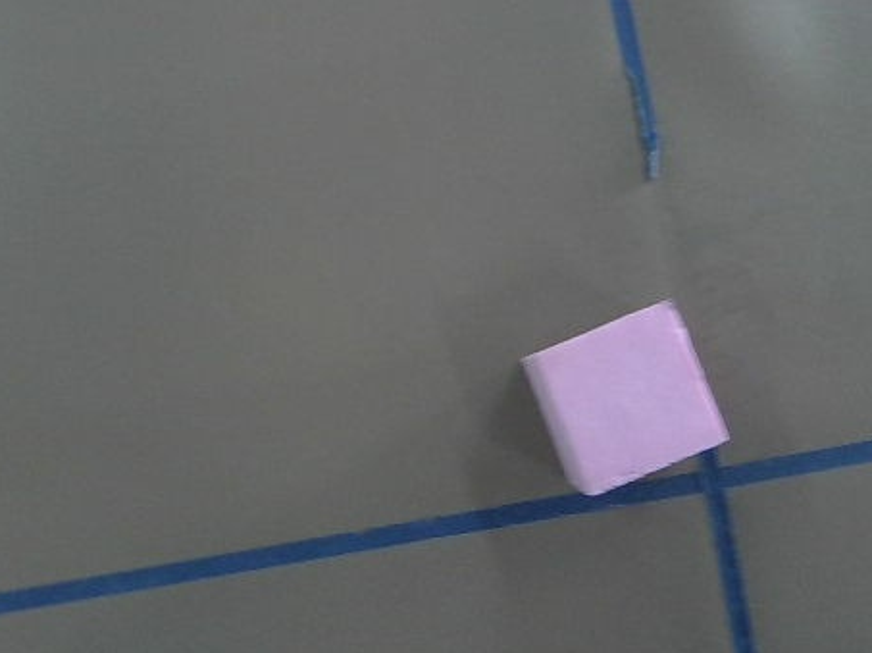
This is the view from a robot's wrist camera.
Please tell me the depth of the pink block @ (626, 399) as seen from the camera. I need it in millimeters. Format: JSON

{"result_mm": 348}

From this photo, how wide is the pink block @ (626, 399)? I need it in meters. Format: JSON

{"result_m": 0.064}

